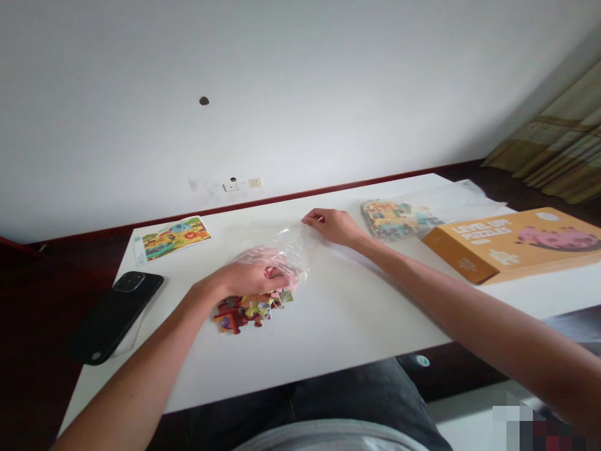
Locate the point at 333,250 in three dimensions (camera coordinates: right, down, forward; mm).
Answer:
(65, 68, 420)

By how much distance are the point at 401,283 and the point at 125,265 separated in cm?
54.5

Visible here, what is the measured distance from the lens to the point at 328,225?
39.4 centimetres

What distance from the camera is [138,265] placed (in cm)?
37.2

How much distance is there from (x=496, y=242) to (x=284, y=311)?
1.239ft

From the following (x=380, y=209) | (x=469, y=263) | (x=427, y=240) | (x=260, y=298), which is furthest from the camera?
(x=380, y=209)

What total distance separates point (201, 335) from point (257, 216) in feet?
1.059

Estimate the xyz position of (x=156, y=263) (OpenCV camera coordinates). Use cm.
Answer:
(-31.7, 11.1, 37.6)

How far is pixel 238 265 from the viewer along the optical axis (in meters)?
0.292

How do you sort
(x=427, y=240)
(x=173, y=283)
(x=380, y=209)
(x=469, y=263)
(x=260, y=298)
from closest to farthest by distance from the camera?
(x=260, y=298)
(x=173, y=283)
(x=469, y=263)
(x=427, y=240)
(x=380, y=209)

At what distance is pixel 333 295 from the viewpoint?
35.0cm

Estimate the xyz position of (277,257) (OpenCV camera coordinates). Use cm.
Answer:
(-3.9, 6.9, 31.5)

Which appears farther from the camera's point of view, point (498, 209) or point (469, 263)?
point (498, 209)

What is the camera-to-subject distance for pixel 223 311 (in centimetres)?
31.2

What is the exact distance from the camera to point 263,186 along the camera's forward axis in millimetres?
1373

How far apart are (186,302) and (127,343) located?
0.471 feet

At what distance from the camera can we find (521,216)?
442 mm

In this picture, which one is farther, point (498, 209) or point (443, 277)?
point (498, 209)

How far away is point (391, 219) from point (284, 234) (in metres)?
0.237

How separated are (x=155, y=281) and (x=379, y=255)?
1.286 ft

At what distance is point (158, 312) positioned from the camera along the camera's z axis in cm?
30.1

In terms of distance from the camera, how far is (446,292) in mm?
307
